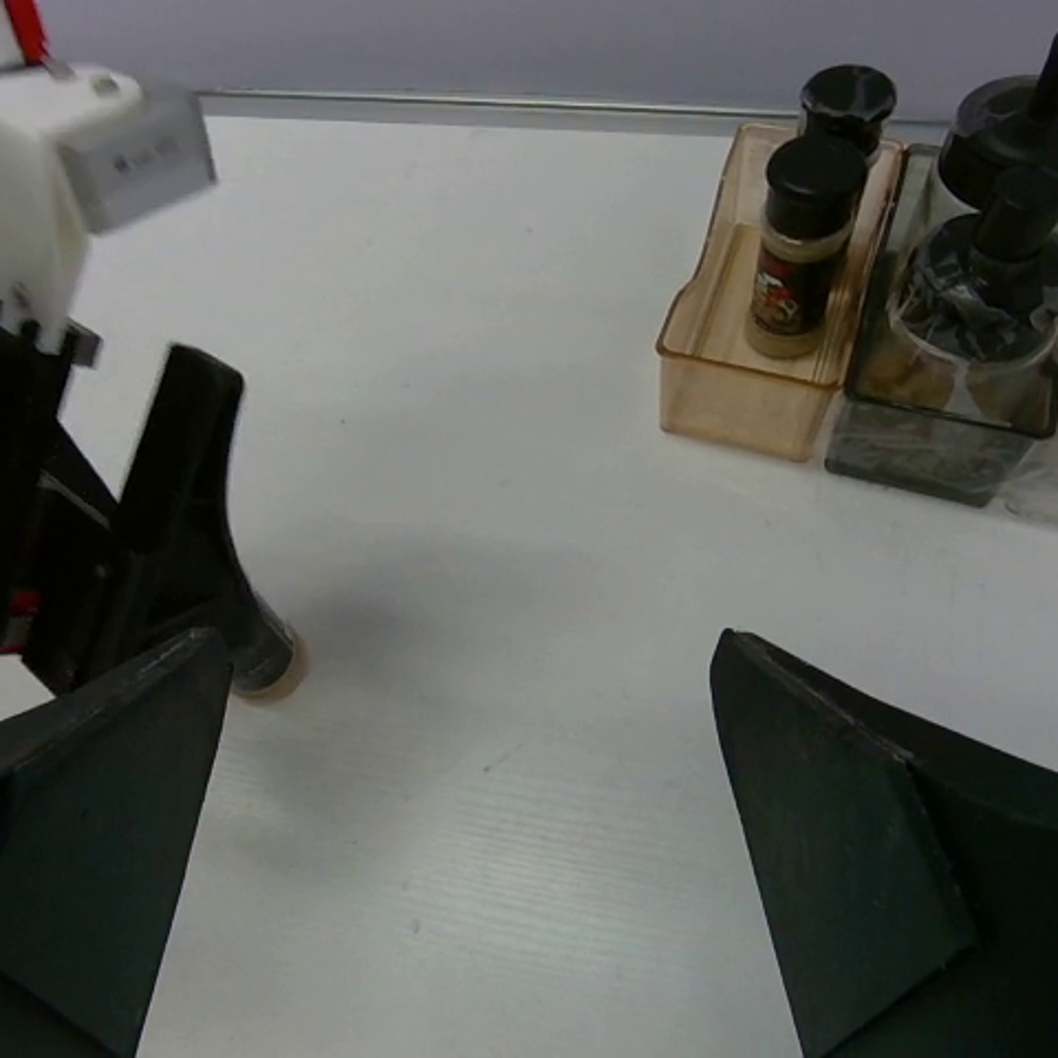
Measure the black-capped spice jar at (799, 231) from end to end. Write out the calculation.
True size ≈ 10.7 cm
Endpoints: (765, 353), (827, 137)
Size in pixels = √((827 - 765)² + (353 - 137)²) = 225 px
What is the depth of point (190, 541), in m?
0.247
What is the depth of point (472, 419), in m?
0.458
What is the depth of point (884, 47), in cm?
50.1
